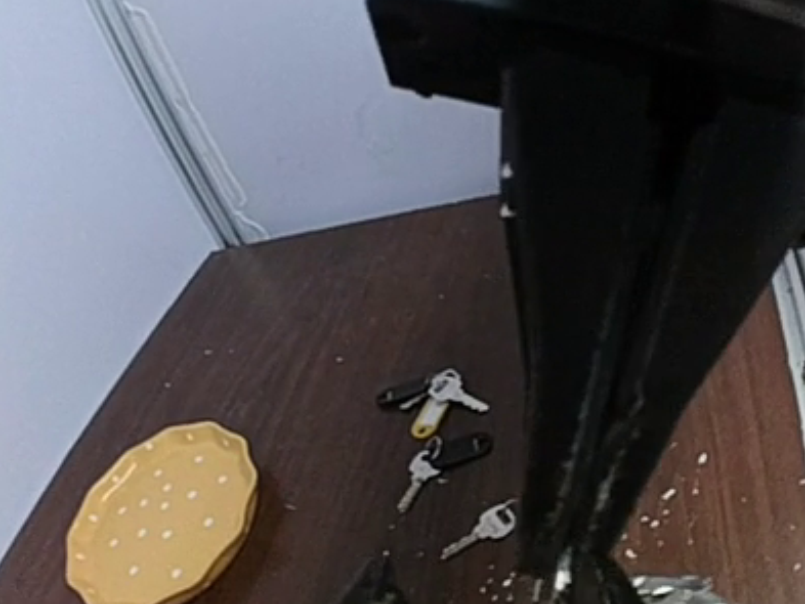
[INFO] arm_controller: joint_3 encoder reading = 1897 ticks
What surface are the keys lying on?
a dark brown wooden surface

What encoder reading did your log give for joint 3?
The log gave a reading of 1897 ticks for joint 3.

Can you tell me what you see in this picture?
A dark gripper reaches over a brown wooden surface with several keys, some with black or yellow tags, a yellow scalloped dish with white dots, and scattered pale crumbs or flakes, with pale walls behind.

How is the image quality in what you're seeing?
somewhat soft and grainy

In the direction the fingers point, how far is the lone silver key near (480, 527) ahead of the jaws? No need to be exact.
Roughly 24 cm

